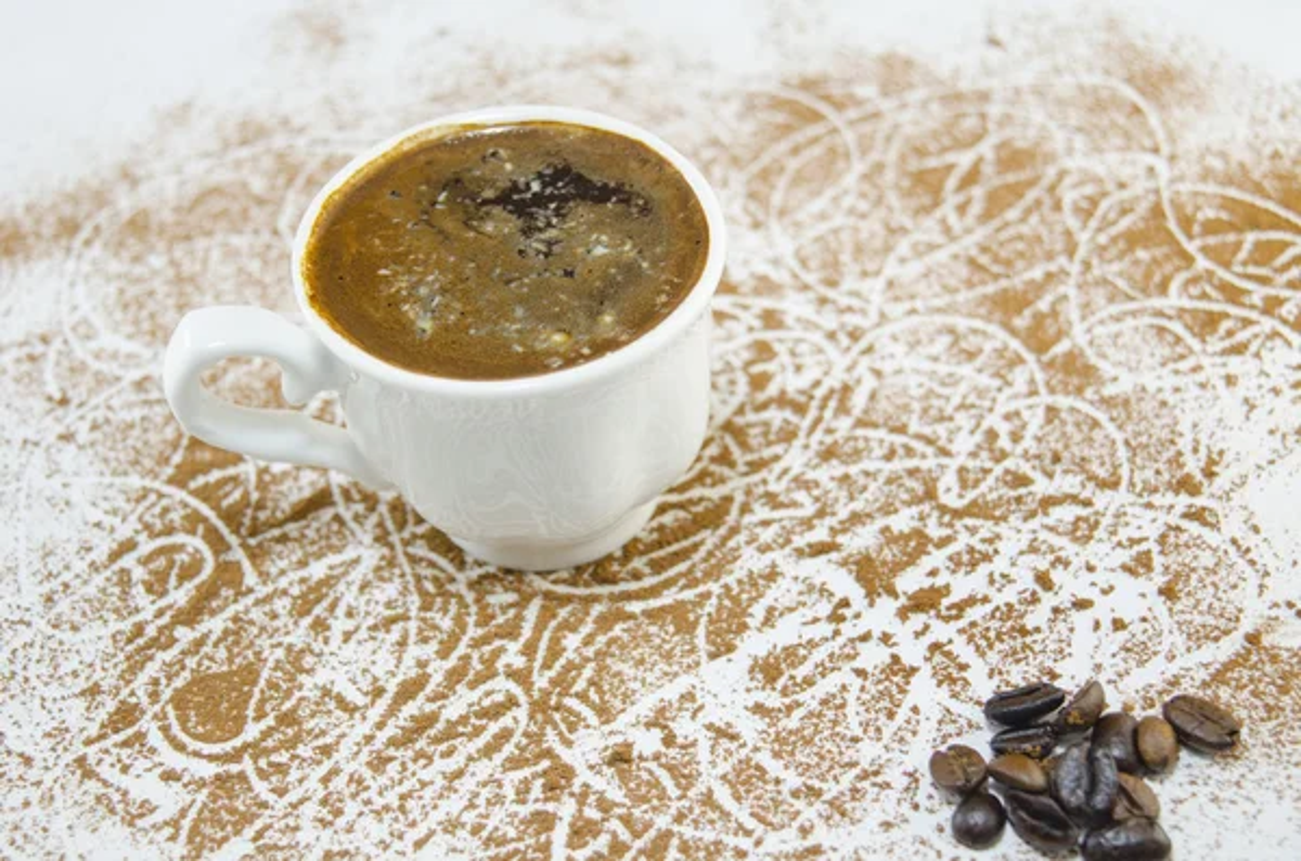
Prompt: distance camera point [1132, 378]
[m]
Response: About 0.370 m

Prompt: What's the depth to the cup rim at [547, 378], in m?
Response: About 0.308 m

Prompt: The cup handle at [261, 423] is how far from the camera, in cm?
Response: About 33.6 cm

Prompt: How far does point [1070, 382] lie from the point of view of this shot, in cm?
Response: About 37.1 cm

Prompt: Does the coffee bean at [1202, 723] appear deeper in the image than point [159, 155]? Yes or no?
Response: No

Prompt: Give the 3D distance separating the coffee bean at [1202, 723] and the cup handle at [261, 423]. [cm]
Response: About 14.6 cm

